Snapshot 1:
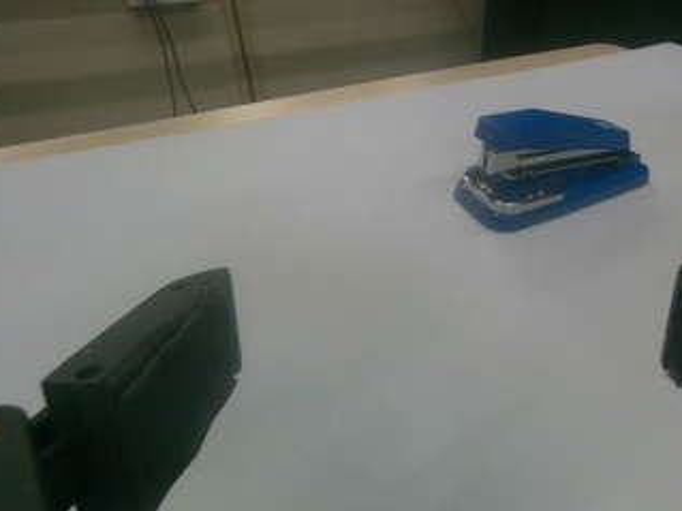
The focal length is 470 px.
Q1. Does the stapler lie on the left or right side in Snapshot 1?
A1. right

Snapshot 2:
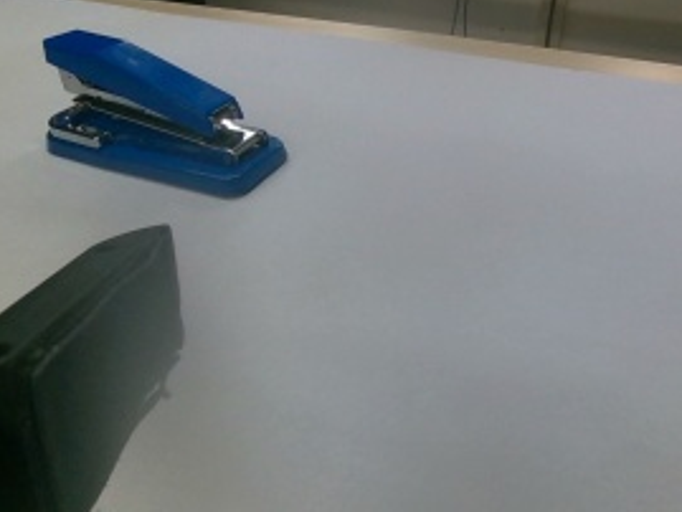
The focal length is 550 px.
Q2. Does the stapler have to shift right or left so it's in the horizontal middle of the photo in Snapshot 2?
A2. right

